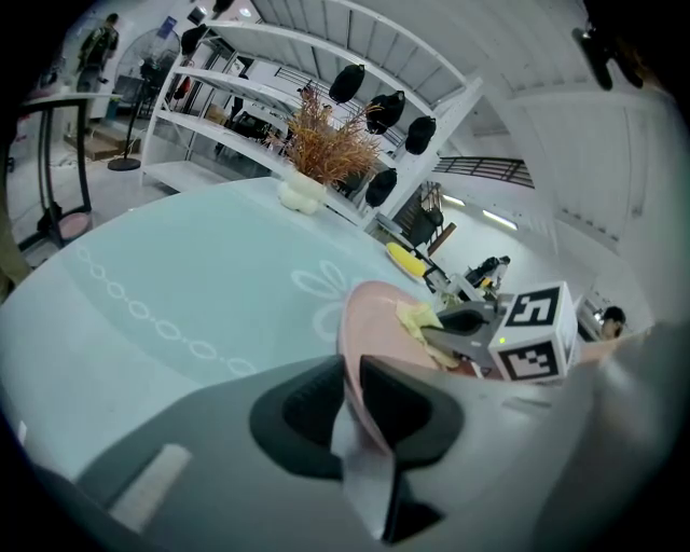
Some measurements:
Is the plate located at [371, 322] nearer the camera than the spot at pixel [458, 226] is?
yes
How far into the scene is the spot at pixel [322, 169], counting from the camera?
30 cm
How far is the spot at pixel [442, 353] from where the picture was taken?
21 cm
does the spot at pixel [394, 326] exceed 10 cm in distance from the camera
yes
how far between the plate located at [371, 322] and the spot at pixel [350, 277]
10 cm
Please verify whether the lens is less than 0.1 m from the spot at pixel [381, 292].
no
